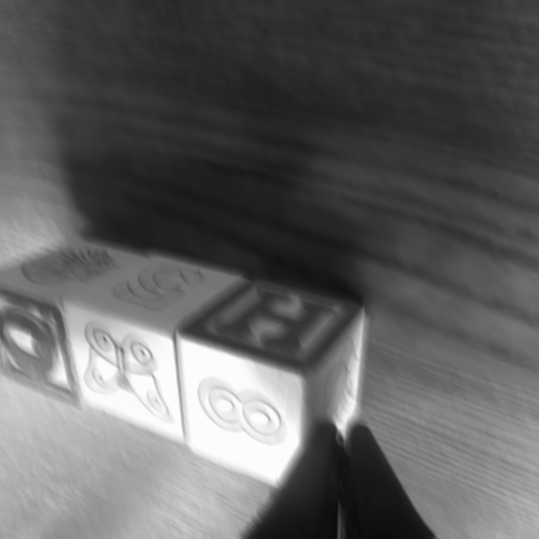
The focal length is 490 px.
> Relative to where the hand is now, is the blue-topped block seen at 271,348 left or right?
Left.
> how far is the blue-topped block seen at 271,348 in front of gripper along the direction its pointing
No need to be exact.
7 mm.
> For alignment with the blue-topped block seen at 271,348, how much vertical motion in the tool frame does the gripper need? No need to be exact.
Up by 18 mm.
